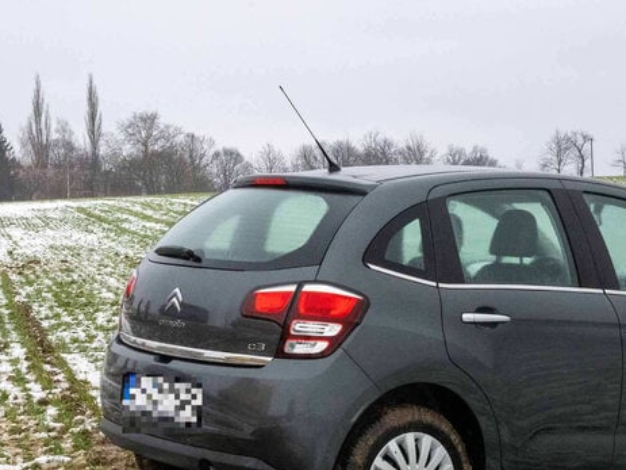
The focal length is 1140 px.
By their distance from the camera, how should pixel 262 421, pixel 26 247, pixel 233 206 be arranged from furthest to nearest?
pixel 26 247
pixel 233 206
pixel 262 421

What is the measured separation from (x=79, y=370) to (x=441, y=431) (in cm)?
582

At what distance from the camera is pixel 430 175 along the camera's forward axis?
17.3 ft

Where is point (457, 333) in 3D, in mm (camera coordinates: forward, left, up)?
(4896, -625, -427)

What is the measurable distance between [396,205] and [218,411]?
1195mm

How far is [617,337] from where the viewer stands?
531 cm

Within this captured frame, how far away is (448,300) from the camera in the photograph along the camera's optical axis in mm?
4940

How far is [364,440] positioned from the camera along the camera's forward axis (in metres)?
4.67

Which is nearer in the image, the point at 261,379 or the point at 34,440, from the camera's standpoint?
the point at 261,379

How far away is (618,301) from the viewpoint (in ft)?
17.7

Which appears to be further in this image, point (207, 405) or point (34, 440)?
point (34, 440)

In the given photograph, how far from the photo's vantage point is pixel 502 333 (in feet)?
16.4

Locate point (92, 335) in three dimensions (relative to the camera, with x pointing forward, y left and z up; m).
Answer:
(12.40, 2.41, -1.09)

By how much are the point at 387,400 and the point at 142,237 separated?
3187 centimetres

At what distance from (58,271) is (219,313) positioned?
17.4 metres

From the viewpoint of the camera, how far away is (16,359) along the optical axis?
10.6 meters

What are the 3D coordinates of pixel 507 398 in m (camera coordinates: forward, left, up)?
(5.02, -0.86, -0.73)

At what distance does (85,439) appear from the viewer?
7203 mm

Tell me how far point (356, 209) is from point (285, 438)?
1.06 m

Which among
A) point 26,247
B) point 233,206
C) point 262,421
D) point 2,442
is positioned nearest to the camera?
point 262,421

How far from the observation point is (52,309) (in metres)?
15.0

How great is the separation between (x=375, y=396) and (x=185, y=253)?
3.85ft

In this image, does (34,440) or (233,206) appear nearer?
(233,206)
